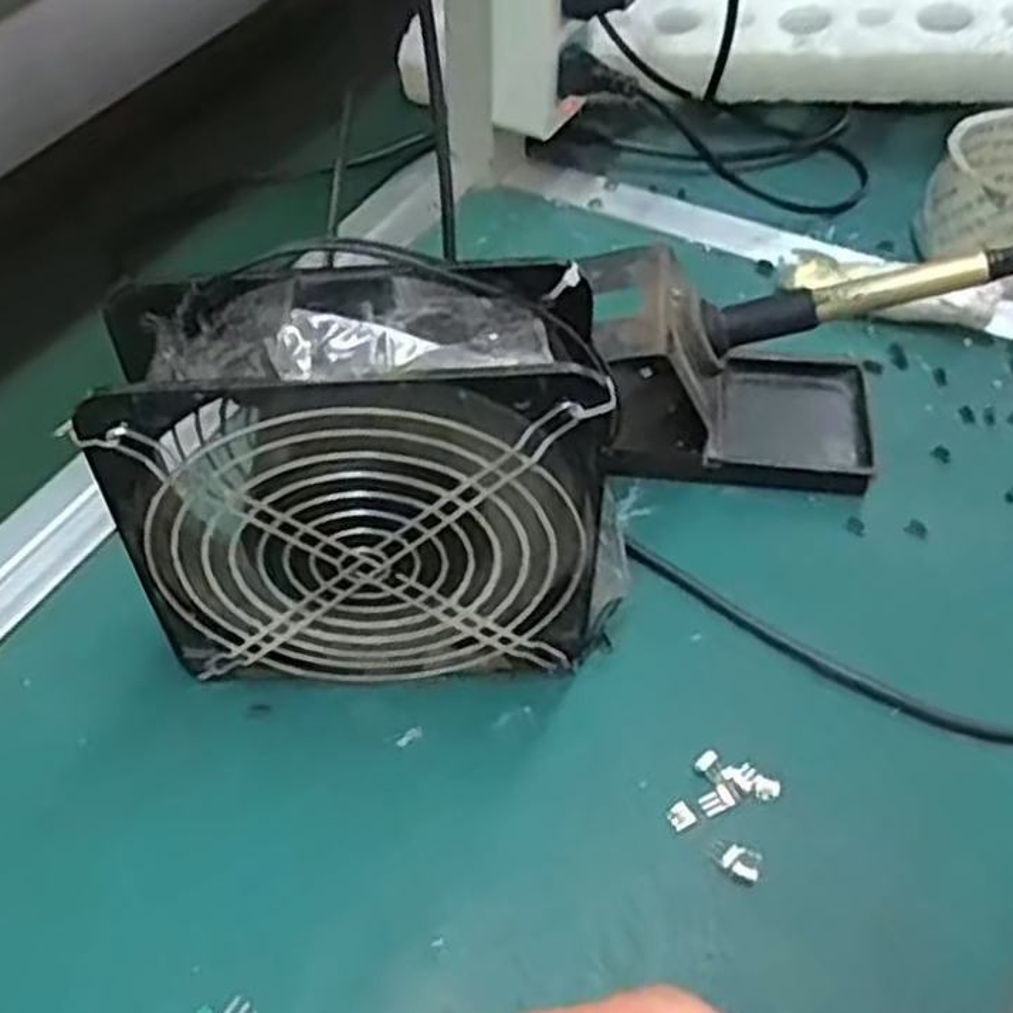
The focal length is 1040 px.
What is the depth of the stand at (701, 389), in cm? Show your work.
Edge pixels: (579, 263), (865, 490)
Real span ≈ 15.2 cm
Span in pixels = √((865 - 579)² + (490 - 263)²) = 365 px
Depth = focal length · real span / span in pixels = 1040 · 15.2 / 365 = 43.3 cm
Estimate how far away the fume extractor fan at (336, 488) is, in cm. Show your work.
Edge pixels: (59, 431), (613, 431)
Real span ≈ 18.5 cm
Span in pixels = 613 - 59 = 554 px
Depth = focal length · real span / span in pixels = 1040 · 18.5 / 554 = 34.7 cm
